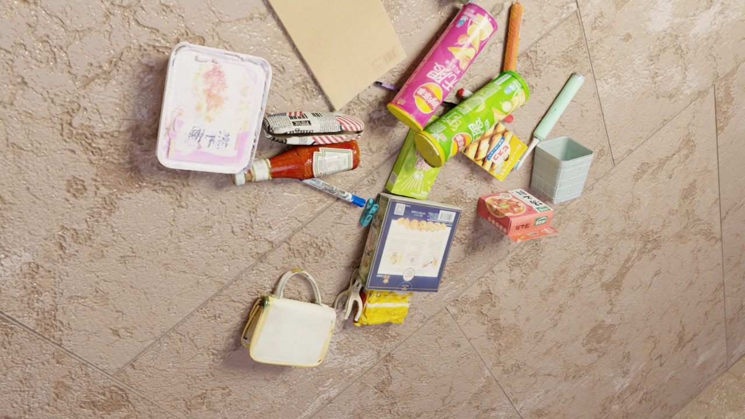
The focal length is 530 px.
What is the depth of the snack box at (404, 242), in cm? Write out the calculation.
Edges: (420, 199), (397, 291)
Actual size ≈ 18.3 cm
Apparent size = √((420 - 397)² + (291 - 199)²) = 95 px
Distance from the camera = focal length × actual size / apparent size = 530 × 18.3 / 95 = 102.1 cm
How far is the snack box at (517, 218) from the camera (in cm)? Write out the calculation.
Edges: (477, 213), (553, 213)
Actual size ≈ 15.6 cm
Apparent size = 553 - 477 = 76 px
Distance from the camera = focal length × actual size / apparent size = 530 × 15.6 / 76 = 108.8 cm
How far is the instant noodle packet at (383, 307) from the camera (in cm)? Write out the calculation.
Edges: (360, 295), (411, 297)
Actual size ≈ 10.7 cm
Apparent size = √((411 - 360)² + (297 - 295)²) = 51 px
Distance from the camera = focal length × actual size / apparent size = 530 × 10.7 / 51 = 111.2 cm
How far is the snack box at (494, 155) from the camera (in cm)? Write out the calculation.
Edges: (475, 139), (511, 170)
Actual size ≈ 9.2 cm
Apparent size = √((511 - 475)² + (170 - 139)²) = 48 px
Distance from the camera = focal length × actual size / apparent size = 530 × 9.2 / 48 = 101.6 cm
